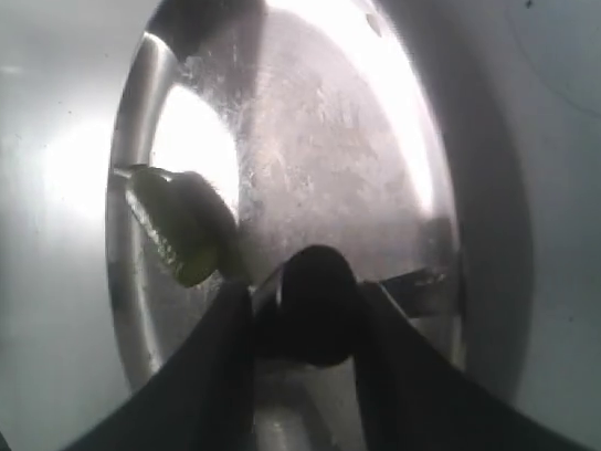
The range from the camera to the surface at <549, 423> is 148 millimeters.
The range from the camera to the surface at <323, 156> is 206 millimeters.
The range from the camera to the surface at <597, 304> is 140 millimeters.
